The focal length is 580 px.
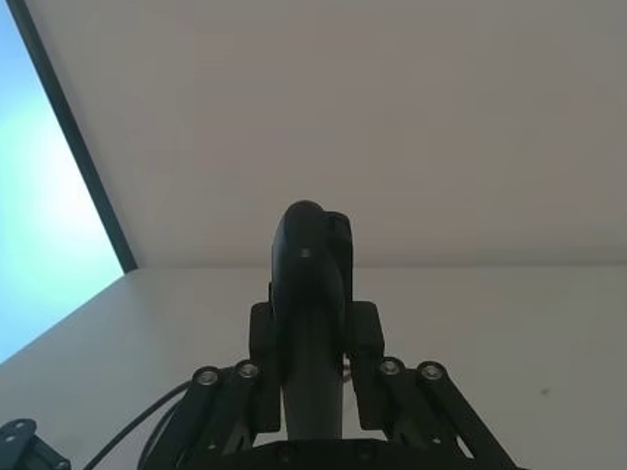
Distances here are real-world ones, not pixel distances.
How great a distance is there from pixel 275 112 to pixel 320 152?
0.075 meters

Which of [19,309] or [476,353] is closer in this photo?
[476,353]

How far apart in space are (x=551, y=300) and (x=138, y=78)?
0.585m

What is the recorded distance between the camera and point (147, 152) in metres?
0.839

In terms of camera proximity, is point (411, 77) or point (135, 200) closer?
point (411, 77)

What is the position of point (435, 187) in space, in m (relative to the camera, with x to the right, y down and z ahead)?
(0.137, -0.054, 0.654)

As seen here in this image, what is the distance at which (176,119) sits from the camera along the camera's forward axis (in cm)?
78.1

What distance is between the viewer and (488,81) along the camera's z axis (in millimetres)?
570

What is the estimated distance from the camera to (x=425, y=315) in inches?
22.75

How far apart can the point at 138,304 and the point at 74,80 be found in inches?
14.04

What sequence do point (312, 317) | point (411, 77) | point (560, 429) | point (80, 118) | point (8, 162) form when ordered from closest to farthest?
point (312, 317)
point (560, 429)
point (411, 77)
point (80, 118)
point (8, 162)

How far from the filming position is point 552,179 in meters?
0.591

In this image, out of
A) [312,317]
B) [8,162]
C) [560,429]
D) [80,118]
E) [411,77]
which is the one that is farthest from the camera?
[8,162]

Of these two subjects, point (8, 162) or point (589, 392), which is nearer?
point (589, 392)

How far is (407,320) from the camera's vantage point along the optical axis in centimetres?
57.5

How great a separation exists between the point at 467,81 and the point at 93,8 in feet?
1.670

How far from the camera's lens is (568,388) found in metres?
0.449

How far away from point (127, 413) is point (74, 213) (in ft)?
2.410

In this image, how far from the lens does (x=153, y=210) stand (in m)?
0.899

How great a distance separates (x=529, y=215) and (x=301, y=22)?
12.72 inches

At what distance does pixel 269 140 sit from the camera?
0.727 metres

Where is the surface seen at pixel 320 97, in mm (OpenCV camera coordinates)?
(8, -160, 663)

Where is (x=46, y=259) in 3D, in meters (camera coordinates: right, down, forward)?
(-0.627, 0.057, 1.332)
